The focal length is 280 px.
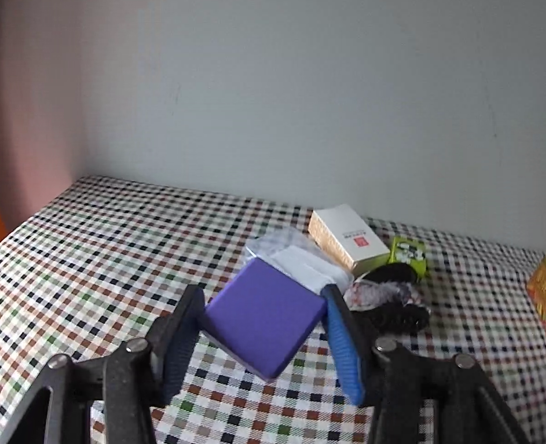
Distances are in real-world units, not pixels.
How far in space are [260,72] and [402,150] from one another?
17.0 centimetres

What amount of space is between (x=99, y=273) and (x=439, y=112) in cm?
36.3

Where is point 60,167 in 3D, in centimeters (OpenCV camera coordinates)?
(-36.0, -9.3, 37.2)

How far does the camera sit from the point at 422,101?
9.43 inches

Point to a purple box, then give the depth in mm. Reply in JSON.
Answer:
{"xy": [265, 324], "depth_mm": 100}

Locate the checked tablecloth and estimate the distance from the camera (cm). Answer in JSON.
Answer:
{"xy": [86, 273], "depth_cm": 20.4}

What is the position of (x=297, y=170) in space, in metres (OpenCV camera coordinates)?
(0.028, -0.057, 0.309)

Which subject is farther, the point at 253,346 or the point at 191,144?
the point at 191,144

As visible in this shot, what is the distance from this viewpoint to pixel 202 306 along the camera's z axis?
10.8 cm

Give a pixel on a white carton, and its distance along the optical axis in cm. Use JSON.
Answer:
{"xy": [349, 234], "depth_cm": 24.5}

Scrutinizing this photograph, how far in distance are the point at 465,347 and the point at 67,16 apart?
0.59 meters

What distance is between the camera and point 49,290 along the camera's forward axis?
7.06 inches

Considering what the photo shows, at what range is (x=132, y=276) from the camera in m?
0.21

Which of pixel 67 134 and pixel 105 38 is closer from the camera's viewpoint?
pixel 105 38

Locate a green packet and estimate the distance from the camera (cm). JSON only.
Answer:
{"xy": [407, 255], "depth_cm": 21.8}

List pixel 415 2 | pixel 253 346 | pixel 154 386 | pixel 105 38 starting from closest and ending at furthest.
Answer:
pixel 154 386 → pixel 253 346 → pixel 415 2 → pixel 105 38

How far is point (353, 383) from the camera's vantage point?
68 millimetres

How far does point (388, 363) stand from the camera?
67 millimetres

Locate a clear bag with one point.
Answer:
[301, 260]

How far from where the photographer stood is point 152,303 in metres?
0.19

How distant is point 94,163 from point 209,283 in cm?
29.2

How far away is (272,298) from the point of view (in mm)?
107
